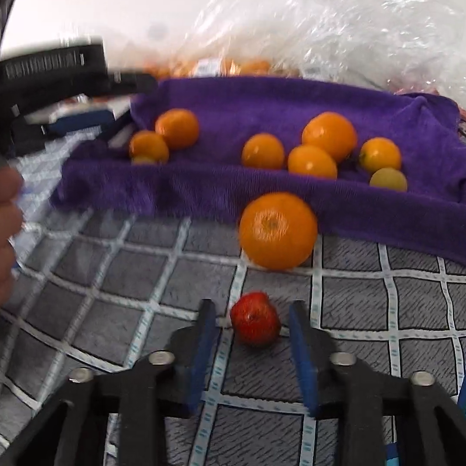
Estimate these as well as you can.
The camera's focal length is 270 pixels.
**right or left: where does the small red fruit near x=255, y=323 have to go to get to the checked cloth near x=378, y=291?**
right

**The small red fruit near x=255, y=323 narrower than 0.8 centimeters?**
no

